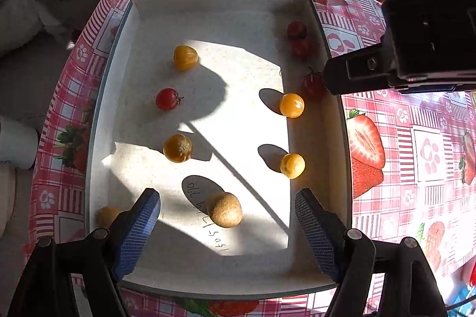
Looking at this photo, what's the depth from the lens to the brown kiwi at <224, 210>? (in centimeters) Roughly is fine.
Somewhere near 14 cm.
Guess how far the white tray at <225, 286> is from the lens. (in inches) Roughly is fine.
The white tray at <225, 286> sits about 5 in away.
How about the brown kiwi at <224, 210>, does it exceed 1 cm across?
yes
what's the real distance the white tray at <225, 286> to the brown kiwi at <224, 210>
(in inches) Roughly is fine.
Close to 3 in.
